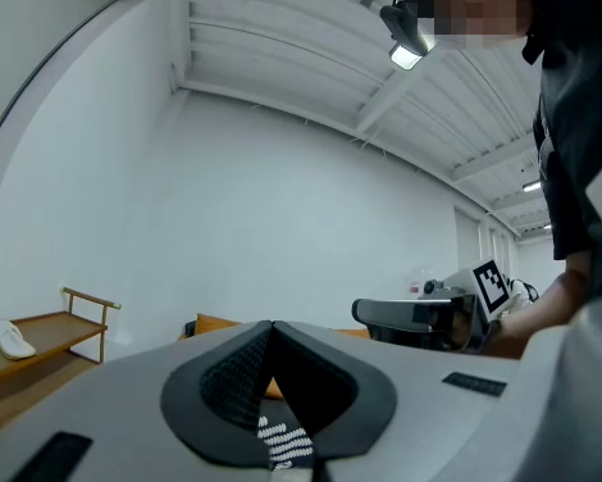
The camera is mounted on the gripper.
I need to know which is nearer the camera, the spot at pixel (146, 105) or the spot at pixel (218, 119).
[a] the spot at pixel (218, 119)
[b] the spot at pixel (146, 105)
b

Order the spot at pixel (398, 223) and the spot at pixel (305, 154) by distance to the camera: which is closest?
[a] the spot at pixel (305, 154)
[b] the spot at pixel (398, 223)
a

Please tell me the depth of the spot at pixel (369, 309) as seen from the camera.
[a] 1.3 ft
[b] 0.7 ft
b

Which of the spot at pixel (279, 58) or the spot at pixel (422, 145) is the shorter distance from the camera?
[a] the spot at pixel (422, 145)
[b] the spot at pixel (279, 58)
b

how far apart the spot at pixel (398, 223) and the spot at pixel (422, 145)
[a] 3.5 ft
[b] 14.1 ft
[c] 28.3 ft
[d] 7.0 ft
a

